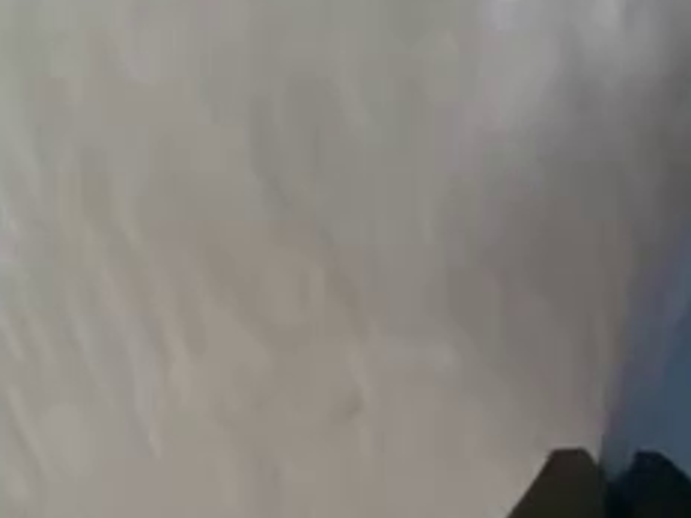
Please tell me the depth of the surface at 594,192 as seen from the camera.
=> ~17.5cm.
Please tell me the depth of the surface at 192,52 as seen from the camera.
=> ~17.2cm.
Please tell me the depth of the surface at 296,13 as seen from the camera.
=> ~17.0cm.
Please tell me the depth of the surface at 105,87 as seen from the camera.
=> ~17.4cm.
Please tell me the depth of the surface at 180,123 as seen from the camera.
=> ~17.5cm.
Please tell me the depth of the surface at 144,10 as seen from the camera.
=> ~17.1cm.
